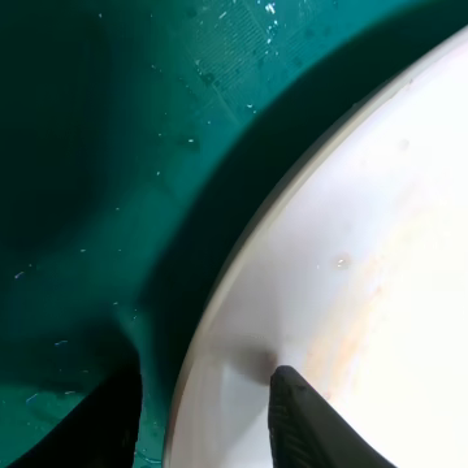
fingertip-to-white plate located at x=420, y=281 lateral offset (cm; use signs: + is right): 5.2
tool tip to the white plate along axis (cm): 1.4
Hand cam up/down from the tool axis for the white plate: up
